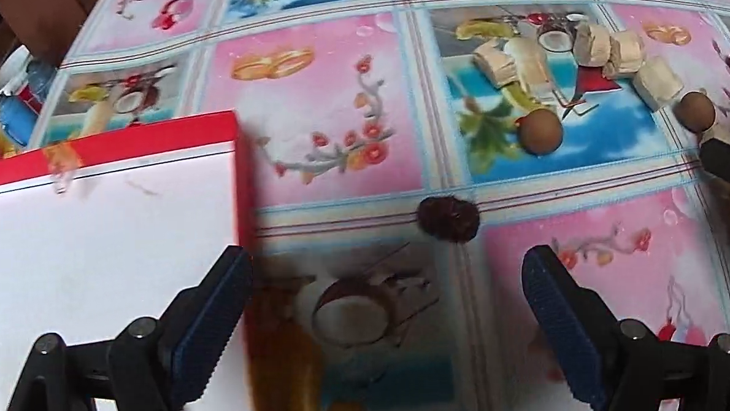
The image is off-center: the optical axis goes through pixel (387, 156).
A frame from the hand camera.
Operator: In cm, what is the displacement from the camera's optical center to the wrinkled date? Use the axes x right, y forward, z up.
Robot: (2.5, 14.9, -2.8)
